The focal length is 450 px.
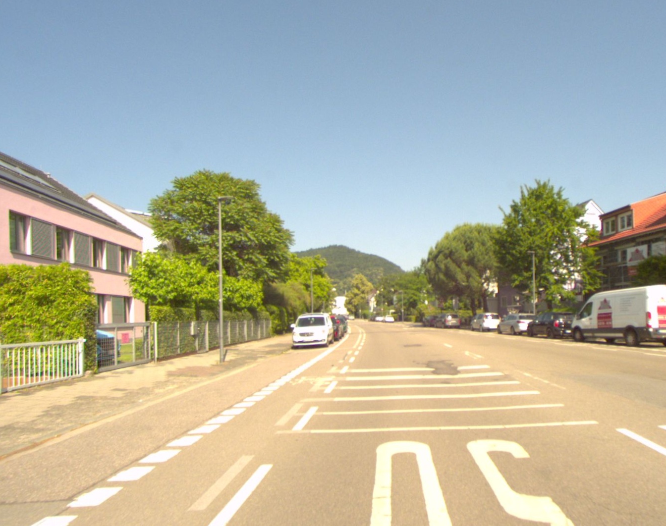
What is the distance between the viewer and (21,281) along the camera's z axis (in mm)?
12897

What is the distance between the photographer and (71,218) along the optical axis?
23.3 meters

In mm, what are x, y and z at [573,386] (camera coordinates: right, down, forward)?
(5075, 2577, 8640)

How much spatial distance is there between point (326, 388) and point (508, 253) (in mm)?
31415

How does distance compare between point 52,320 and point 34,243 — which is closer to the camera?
point 52,320

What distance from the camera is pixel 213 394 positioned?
1023cm

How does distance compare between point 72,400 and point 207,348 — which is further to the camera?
point 207,348

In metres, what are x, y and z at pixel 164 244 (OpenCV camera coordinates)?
(-11.16, -1.05, 33.21)

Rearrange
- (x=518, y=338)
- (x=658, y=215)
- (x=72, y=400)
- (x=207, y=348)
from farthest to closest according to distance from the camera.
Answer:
(x=658, y=215)
(x=518, y=338)
(x=207, y=348)
(x=72, y=400)

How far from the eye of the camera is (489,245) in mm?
44222

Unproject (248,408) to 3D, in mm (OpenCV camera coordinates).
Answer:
(-1531, 2740, 8463)

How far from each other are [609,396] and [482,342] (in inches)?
587

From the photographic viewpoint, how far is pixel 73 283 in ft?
42.4

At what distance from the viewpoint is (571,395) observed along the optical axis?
775cm

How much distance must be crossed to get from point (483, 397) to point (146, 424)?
594cm

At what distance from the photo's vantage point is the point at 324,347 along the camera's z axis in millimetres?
23714

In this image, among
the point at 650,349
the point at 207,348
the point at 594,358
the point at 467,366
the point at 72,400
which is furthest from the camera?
the point at 207,348

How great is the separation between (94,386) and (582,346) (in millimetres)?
17686

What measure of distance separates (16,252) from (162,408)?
14.3 m

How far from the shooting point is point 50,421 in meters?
8.26

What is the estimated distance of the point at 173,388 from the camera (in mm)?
11648

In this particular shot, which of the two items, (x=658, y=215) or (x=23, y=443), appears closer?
(x=23, y=443)

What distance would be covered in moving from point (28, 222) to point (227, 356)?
31.4ft
